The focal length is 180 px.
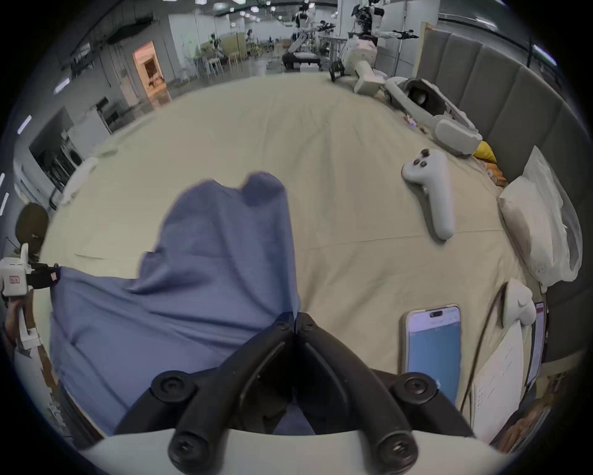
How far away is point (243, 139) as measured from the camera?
0.245 meters

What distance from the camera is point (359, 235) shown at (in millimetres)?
166

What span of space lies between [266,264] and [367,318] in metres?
0.097

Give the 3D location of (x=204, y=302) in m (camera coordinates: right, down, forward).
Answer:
(-0.075, 0.052, 0.124)

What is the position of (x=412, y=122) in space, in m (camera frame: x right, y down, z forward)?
(0.249, -0.246, 0.268)

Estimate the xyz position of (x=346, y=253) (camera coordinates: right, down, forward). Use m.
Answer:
(0.046, 0.015, 0.158)

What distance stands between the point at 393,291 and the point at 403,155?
213 millimetres

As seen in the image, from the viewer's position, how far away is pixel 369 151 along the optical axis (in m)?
0.225

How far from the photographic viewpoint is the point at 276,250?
14.1cm

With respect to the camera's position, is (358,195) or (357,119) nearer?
(358,195)

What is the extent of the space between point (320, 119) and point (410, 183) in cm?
19.5

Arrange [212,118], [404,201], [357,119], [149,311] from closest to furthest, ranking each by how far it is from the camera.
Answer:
1. [149,311]
2. [404,201]
3. [357,119]
4. [212,118]

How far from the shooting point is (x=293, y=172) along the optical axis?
0.673 ft

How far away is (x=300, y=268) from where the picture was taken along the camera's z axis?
0.154m

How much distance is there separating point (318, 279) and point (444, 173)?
0.647 ft

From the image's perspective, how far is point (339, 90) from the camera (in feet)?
1.213

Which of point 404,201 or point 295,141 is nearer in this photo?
point 404,201

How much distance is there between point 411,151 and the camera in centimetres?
23.1

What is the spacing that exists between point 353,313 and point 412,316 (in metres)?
0.056

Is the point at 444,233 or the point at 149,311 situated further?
the point at 444,233

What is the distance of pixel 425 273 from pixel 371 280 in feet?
0.208

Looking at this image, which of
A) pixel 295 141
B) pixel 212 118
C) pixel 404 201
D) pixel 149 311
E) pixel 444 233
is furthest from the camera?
pixel 212 118

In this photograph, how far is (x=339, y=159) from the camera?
21.6 cm
